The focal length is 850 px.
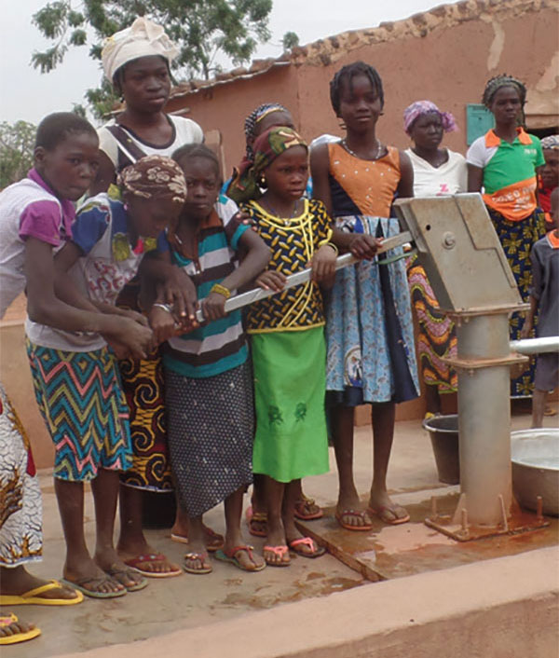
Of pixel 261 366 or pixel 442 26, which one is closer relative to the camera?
pixel 261 366

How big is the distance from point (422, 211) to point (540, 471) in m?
1.07

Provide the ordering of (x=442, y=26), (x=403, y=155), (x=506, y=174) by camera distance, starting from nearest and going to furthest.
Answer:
1. (x=403, y=155)
2. (x=506, y=174)
3. (x=442, y=26)

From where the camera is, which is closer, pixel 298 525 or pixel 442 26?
pixel 298 525

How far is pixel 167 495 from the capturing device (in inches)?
133

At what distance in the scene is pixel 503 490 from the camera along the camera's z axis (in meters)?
3.12

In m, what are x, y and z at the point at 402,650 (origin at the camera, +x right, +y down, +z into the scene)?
(0.33, 0.85, 2.27)

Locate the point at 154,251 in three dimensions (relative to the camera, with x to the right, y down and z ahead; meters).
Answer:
(-0.41, -0.25, 2.79)

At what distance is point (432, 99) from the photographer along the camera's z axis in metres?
8.40

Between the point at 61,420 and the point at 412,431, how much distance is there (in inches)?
106

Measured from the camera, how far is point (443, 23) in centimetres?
841

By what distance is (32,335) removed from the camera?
262 centimetres

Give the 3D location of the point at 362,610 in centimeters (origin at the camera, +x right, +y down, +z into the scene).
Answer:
(23, 77, 234)

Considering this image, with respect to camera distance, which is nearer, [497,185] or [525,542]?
[525,542]

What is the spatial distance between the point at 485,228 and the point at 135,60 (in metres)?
1.36

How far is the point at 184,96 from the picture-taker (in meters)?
9.88

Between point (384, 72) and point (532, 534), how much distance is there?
6.01 metres

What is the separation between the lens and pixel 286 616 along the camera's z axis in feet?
7.50

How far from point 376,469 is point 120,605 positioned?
1159 millimetres

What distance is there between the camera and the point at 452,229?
3.05m

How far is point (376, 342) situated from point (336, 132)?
5.23 m

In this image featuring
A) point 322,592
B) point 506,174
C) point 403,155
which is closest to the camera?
point 322,592

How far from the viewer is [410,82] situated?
8289 mm
